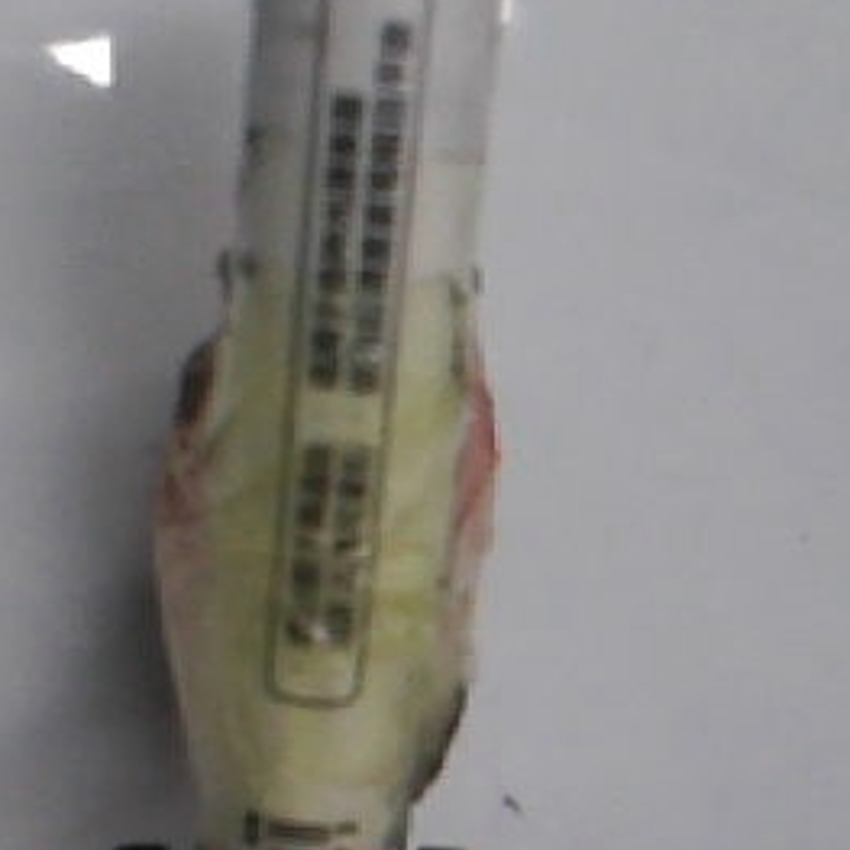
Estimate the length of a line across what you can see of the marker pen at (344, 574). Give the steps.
True span ≈ 2.0 cm
Edge pixels: (157, 551), (477, 592)
Apparent span = √((477 - 157)² + (592 - 551)²) = 323 px
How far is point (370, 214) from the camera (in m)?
0.083
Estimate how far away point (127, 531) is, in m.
0.135
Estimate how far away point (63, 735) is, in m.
0.138
